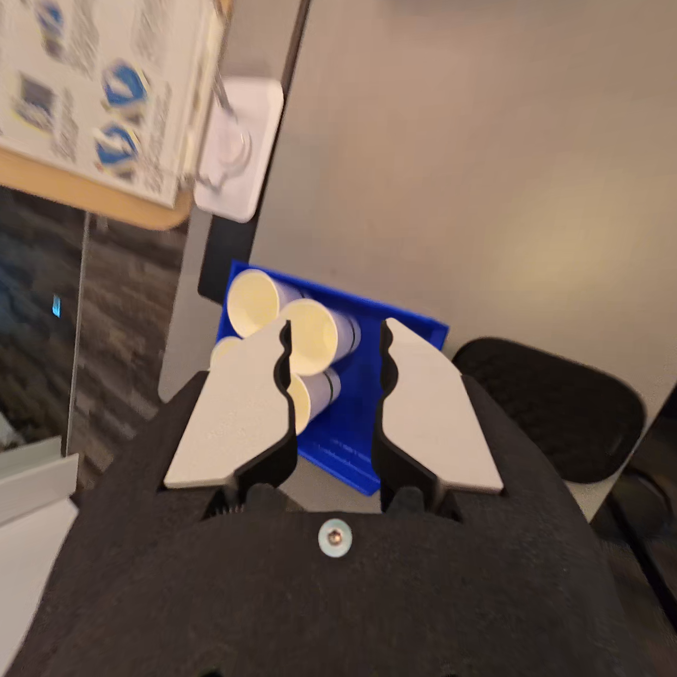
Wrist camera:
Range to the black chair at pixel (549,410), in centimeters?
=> 31.0 cm
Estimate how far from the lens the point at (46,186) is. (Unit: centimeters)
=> 31.2 cm
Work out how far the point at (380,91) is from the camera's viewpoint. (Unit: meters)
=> 0.394 m
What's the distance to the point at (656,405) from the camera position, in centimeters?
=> 28.5 cm
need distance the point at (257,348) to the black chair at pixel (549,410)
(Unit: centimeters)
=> 34.0 cm
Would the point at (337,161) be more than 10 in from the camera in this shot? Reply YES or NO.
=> YES
